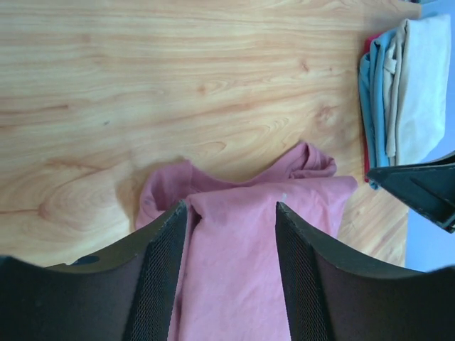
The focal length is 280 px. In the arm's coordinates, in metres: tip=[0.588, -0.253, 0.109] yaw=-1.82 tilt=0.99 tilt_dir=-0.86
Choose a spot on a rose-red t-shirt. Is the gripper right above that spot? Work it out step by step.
Rose-red t-shirt: pixel (249, 241)
Spot straight below the gripper: (163, 191)
Error right in the picture ≈ 0.060 m
Error up in the picture ≈ -0.045 m
Picture right, in the arm's axes = (cos(yaw), sin(yaw)) = (cos(-1.82), sin(-1.82)) = (-0.247, -0.969)
Picture up, in the arm's axes = (-sin(yaw), cos(yaw)) = (0.969, -0.247)
Move = error right × picture right + error up × picture up = 0.060 × (-0.247, -0.969) + (-0.045) × (0.969, -0.247) = (-0.058, -0.047) m
Target = tip + move = (0.588, -0.253) + (-0.058, -0.047) = (0.530, -0.300) m
Length of the move = √((-0.058)² + (-0.047)²) = 0.075 m
Lined up (within 0.02 m)? 0.075 ≥ 0.02, so no
